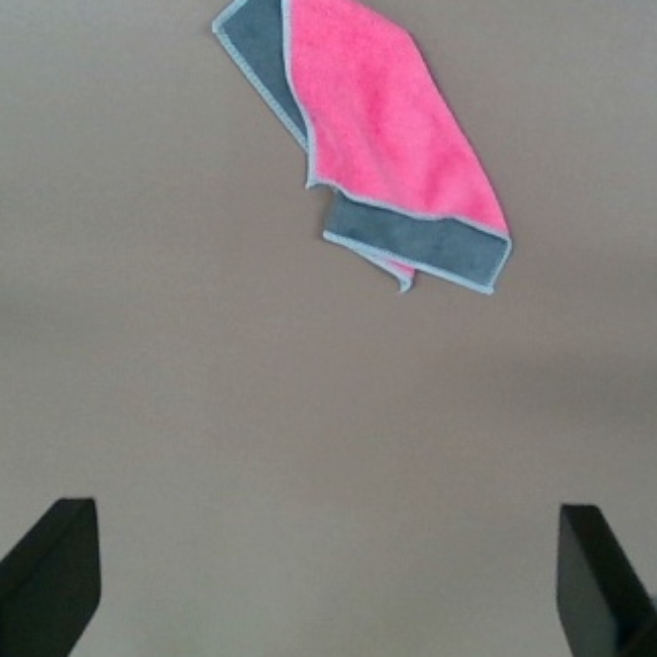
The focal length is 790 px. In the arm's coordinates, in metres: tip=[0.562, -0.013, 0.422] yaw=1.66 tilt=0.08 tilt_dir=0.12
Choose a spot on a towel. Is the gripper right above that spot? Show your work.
Towel: pixel (344, 75)
Going straight down, the gripper lands at: (365, 207)
Offset right in the picture: about -0.013 m
Offset up in the picture: about 0.095 m
Picture right, in the arm's axes = (cos(yaw), sin(yaw)) = (cos(1.66), sin(1.66)) = (-0.089, 0.996)
Picture up, in the arm's axes = (-sin(yaw), cos(yaw)) = (-0.996, -0.089)
Move = offset right * picture right + offset up * picture up = -0.013 * (-0.089, 0.996) + 0.095 * (-0.996, -0.089) = (-0.093, -0.021) m
New position = tip + move = (0.562, -0.013) + (-0.093, -0.021) = (0.469, -0.034) m
Length of the move = sqrt((-0.093)^2 + (-0.021)^2) = 0.095 m
Lined up (within 0.02 m)? 0.095 >= 0.02, so no
